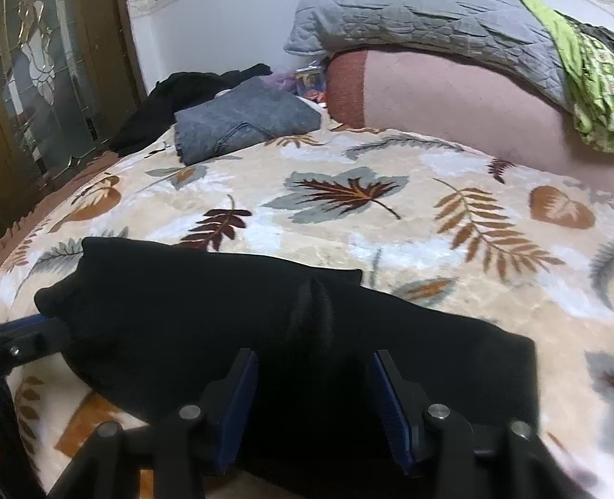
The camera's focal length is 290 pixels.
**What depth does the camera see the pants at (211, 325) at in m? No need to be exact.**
About 0.17 m.

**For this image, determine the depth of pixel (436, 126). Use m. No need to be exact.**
About 0.49 m.

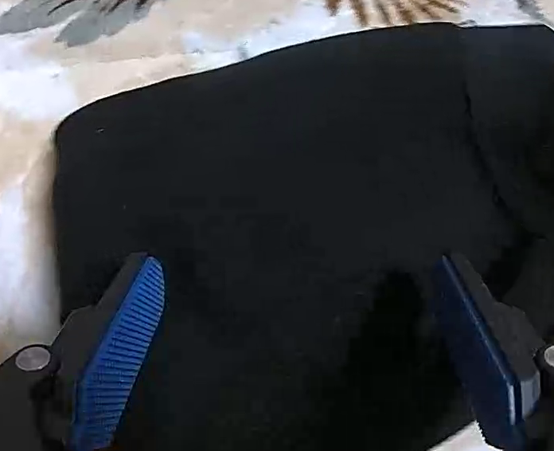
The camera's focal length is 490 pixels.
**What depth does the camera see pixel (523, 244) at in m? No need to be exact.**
About 0.15 m.

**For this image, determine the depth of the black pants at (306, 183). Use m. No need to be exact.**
About 0.15 m.

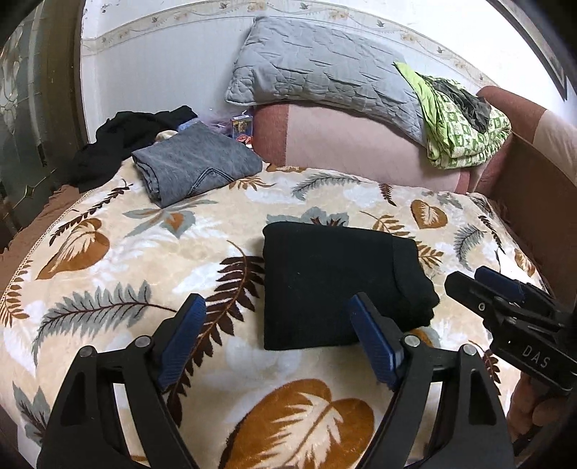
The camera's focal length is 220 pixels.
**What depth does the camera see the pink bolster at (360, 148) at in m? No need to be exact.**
About 0.56 m.

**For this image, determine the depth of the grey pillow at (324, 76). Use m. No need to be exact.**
About 0.46 m.

